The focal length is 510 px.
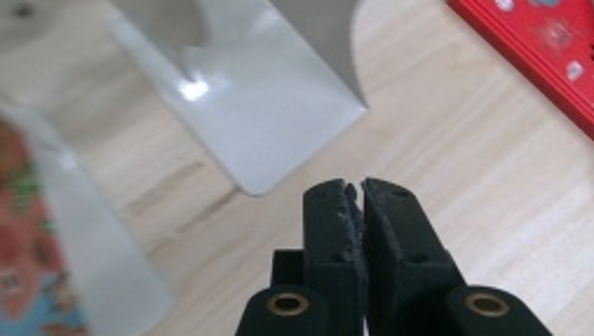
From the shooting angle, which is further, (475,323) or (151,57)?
(151,57)

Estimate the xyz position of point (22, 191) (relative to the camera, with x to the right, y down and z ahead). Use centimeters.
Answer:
(-13.0, 1.1, 24.4)

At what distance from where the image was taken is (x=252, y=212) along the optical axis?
271 mm

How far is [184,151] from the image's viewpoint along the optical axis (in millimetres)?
277

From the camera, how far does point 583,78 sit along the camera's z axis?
0.965ft

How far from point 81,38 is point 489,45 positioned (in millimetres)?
238

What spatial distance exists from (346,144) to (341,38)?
2.27 inches

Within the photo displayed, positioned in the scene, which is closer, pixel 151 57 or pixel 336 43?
pixel 336 43

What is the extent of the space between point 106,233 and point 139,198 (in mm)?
24

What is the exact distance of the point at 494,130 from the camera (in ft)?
0.961

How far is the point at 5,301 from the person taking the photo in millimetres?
195

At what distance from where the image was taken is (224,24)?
29.9 centimetres

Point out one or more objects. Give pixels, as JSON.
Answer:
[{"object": "clear plastic book rack", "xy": [266, 111]}]

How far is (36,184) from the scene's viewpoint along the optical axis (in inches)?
10.29

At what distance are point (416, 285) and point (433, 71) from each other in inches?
9.64

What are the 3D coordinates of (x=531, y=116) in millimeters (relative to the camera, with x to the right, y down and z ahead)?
(138, -30, 297)

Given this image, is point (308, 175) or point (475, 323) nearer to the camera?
point (475, 323)

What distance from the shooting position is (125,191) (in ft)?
0.884
